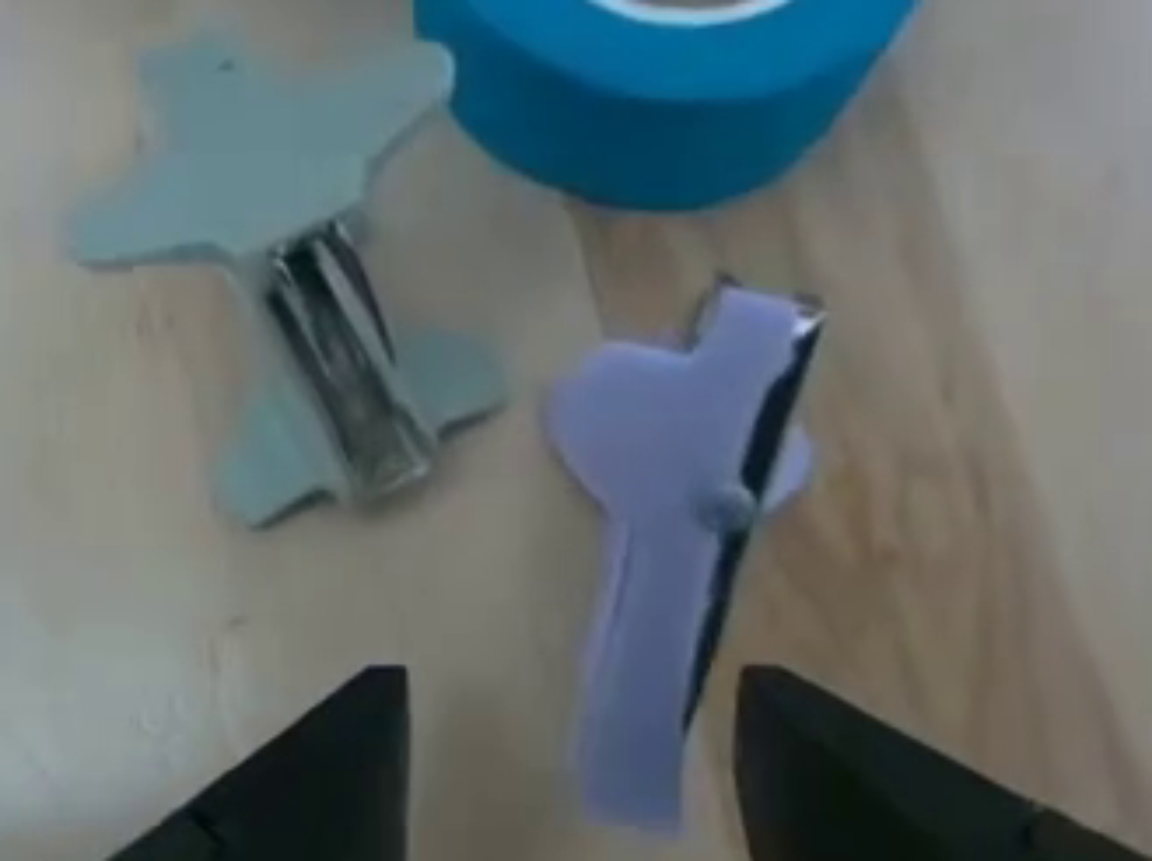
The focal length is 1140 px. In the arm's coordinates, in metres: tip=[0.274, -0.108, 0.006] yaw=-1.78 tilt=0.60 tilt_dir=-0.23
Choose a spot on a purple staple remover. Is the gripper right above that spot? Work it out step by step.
Purple staple remover: at (681, 558)
Where the gripper would land: (581, 712)
Offset right in the image: about 0.008 m
Offset up in the image: about 0.013 m
Image right, in the arm's axes = (cos(yaw), sin(yaw)) = (cos(-1.78), sin(-1.78)) = (-0.208, -0.978)
Image up, in the arm's axes = (-sin(yaw), cos(yaw)) = (0.978, -0.208)
Move = offset right * image right + offset up * image up = 0.008 * (-0.208, -0.978) + 0.013 * (0.978, -0.208) = (0.011, -0.011) m
Target = tip + move = (0.274, -0.108) + (0.011, -0.011) = (0.285, -0.119) m
Distance to move = sqrt(0.011^2 + (-0.011)^2) = 0.016 m
Lined up (within 0.02 m)? 0.016 < 0.02, so yes
